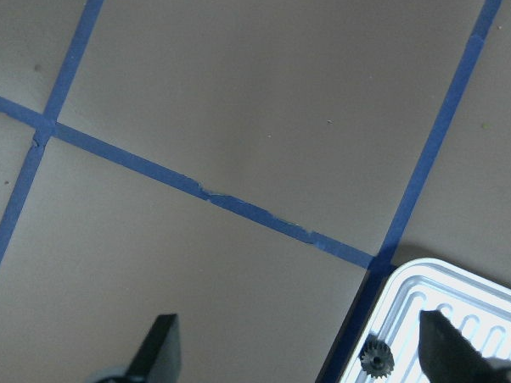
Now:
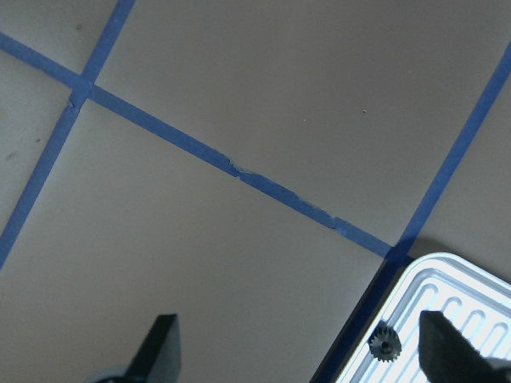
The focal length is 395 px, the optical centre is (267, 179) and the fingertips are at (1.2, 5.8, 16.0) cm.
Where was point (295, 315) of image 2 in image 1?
[283, 335]
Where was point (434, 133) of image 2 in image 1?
[403, 137]
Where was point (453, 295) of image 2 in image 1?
[444, 301]
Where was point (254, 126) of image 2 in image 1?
[219, 148]
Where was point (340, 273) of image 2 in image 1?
[323, 288]
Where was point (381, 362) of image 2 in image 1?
[374, 378]
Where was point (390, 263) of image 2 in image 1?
[373, 273]
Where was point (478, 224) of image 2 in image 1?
[460, 225]
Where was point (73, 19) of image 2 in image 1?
[30, 60]
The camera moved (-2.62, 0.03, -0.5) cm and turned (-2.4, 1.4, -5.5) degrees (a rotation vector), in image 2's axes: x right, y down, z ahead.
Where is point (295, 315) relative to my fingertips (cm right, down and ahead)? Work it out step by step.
Same point in image 1: (283, 335)
Lens distortion: small
Without the rotation = (283, 335) rotated by (2.4, -1.4, 5.5) degrees = (259, 317)
Disparity in x = 259 - 295 = -36 px
Pixels from centre = 259 - 267 = -8 px
Depth = (focal length * move right - pixels from centre * move ahead) / disparity = (395 * (-2.62) - (-8) * (-0.5)) / (-36) = (-1034.9 - 4) / (-36) = -1038.9 / (-36) = 28.9 cm
Right of the camera = (x - centre x) * depth / focal length = (295 - 267) * 28.9 / 395 = 2.0 cm
Down from the camera = (y - centre y) * depth / focal length = (315 - 179) * 28.9 / 395 = 10.0 cm
Offset = (right, down, depth) - fingertips = (2.0, 10.0, 28.9) - (1.2, 5.8, 16.0) = (0.8, 4.2, 12.9) cm
Would closing now pinch that exact spot? no
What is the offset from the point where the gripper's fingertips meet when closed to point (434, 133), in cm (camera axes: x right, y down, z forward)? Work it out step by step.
Same point in image 1: (403, 137)
Lens distortion: small
Without the rotation = (403, 137) rotated by (2.4, -1.4, 5.5) degrees = (397, 133)
Disparity in x = 397 - 434 = -37 px
Pixels from centre = 397 - 267 = 130 px
Depth = (focal length * move right - pixels from centre * move ahead) / disparity = (395 * (-2.62) - 130 * (-0.5)) / (-37) = (-1034.9 - (-65)) / (-37) = -969.9 / (-37) = 26.2 cm
Right of the camera = (x - centre x) * depth / focal length = (434 - 267) * 26.2 / 395 = 11.1 cm
Down from the camera = (y - centre y) * depth / focal length = (133 - 179) * 26.2 / 395 = -3.1 cm
Offset = (right, down, depth) - fingertips = (11.1, -3.1, 26.2) - (1.2, 5.8, 16.0) = (9.9, -8.9, 10.2) cm
Would closing now pinch that exact spot? no
